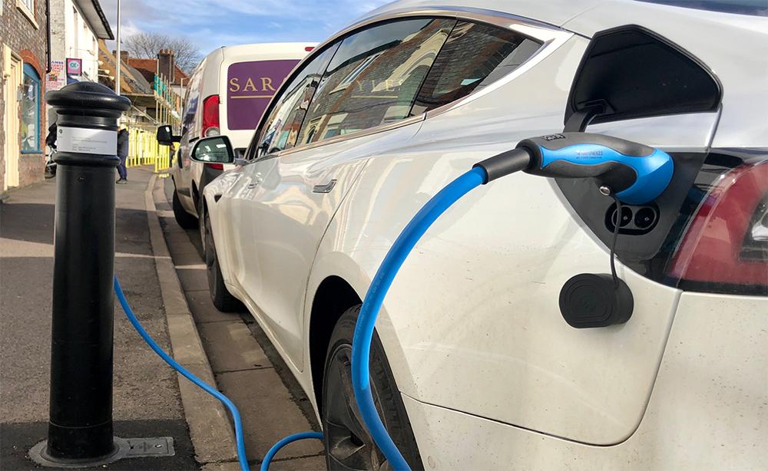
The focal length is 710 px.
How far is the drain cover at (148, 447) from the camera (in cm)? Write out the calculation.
Edge pixels: (129, 448), (174, 446)
True size ≈ 17.6 cm
Apparent size = √((174 − 129)² + (448 − 446)²) = 45 px
Distance from the camera = focal length × true size / apparent size = 710 × 17.6 / 45 = 277.7 cm
